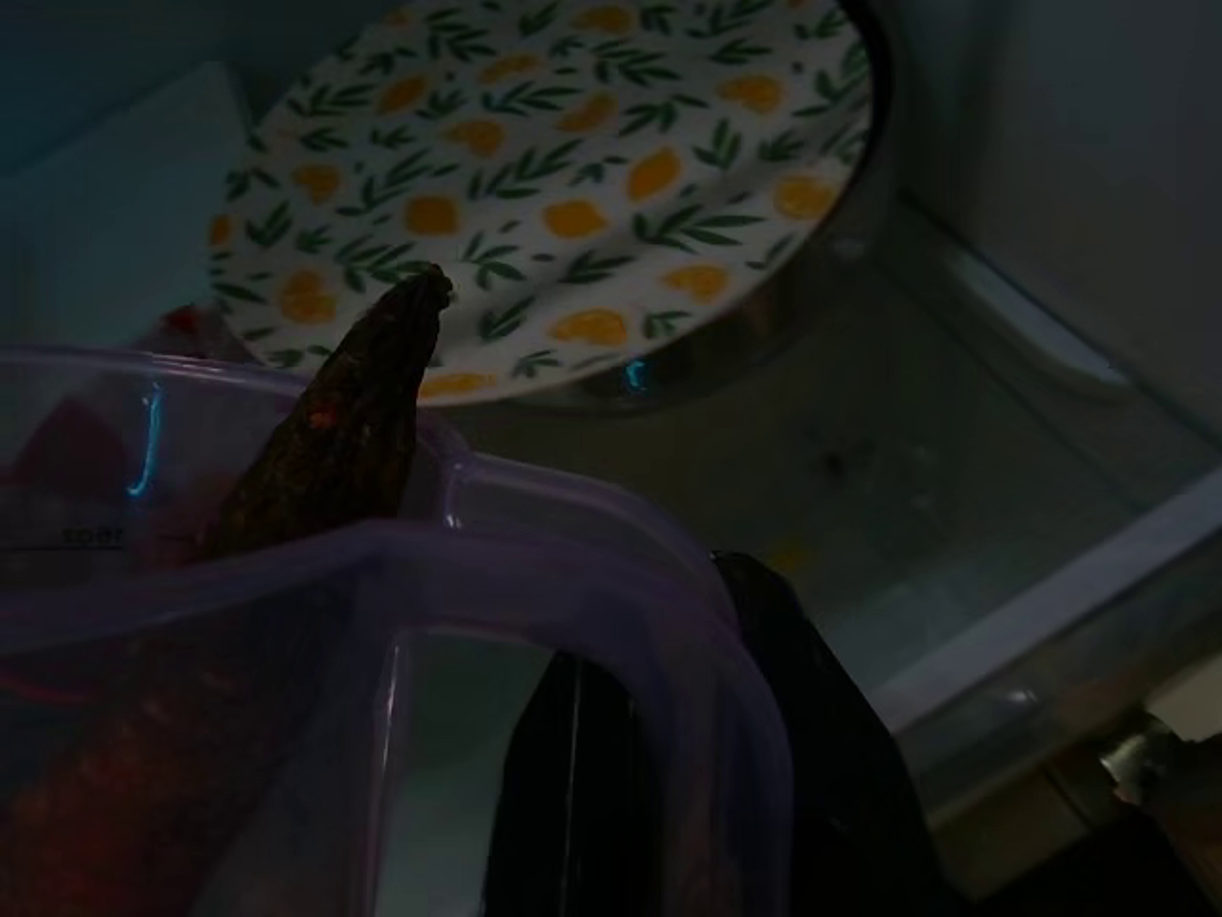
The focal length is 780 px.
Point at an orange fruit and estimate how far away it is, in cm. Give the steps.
Position in the image: (596, 325)
Endpoints: (552, 327), (625, 327)
Span in the image = 625 − 552 = 73 px
Actual span ≈ 1.7 cm
Depth = focal length × actual span ÷ span in the image = 780 × 1.7 ÷ 73 = 18.2 cm
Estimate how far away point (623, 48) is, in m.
0.23
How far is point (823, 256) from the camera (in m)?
0.18
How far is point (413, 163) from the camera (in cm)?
22.9
